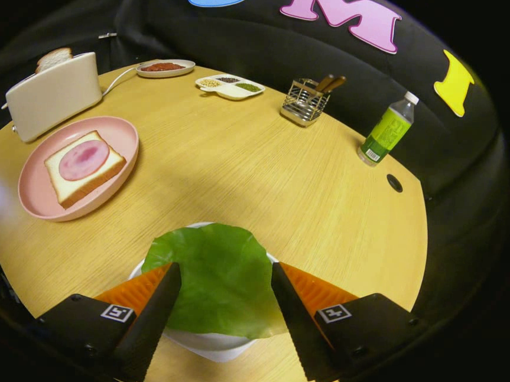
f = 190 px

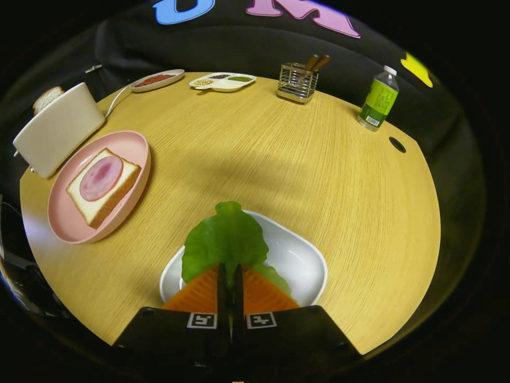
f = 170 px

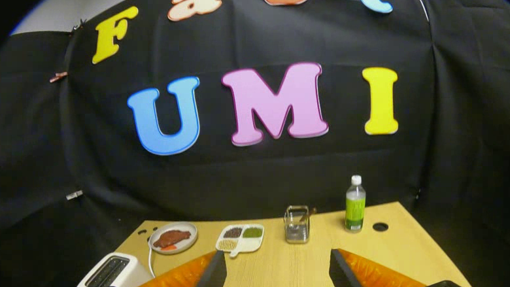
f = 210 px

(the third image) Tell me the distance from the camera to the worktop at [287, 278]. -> 0.423 metres
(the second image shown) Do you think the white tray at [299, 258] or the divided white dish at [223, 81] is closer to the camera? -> the white tray
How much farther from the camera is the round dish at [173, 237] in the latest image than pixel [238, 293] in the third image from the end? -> 0.514 metres
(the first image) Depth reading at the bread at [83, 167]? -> 0.167 metres
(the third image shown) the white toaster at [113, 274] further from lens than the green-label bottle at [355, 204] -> no
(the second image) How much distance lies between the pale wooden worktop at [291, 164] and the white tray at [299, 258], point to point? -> 0.134 metres
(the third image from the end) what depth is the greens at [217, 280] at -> 0.144 metres
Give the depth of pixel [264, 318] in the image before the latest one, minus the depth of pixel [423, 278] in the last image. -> -0.207 metres
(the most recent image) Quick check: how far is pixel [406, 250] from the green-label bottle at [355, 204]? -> 0.217 metres
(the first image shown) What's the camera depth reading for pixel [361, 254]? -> 0.218 metres
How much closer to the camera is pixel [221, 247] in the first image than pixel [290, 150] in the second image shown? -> 0.079 metres
